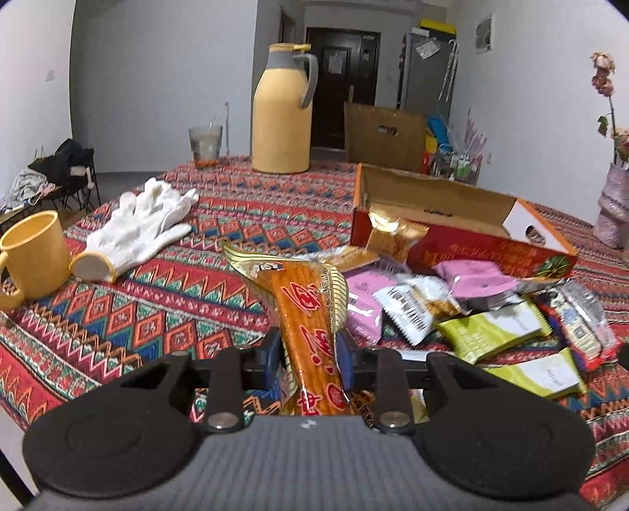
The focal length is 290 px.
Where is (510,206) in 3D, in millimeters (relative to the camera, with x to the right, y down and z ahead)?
(394, -109, 473)

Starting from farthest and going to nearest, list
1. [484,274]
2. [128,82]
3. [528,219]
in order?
[128,82]
[528,219]
[484,274]

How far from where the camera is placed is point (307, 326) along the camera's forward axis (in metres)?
0.144

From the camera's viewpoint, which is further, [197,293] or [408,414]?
[197,293]

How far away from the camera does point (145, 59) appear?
7.442 feet

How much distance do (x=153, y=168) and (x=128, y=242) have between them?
3.277 metres

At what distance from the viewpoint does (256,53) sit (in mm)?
2290

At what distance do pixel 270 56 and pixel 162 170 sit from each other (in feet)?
9.760

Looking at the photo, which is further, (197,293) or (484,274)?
(197,293)

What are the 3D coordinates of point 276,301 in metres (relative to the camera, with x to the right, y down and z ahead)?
(-0.018, 0.021, 0.156)

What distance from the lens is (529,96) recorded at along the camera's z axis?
111.9 cm

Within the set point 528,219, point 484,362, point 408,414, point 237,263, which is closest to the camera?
point 408,414

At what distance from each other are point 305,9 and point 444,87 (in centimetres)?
283.8

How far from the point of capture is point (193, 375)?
0.091 meters

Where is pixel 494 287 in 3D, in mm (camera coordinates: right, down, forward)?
(177, 24, 242)

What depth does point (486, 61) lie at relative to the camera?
159.3cm

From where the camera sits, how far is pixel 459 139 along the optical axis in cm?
231.4

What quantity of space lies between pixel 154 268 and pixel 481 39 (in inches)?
107.50

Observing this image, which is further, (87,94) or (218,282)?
(87,94)

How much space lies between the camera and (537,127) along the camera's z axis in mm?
1085

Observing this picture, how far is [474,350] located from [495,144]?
201.2 centimetres

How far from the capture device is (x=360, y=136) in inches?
46.30

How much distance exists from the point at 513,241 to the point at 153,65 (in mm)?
3502
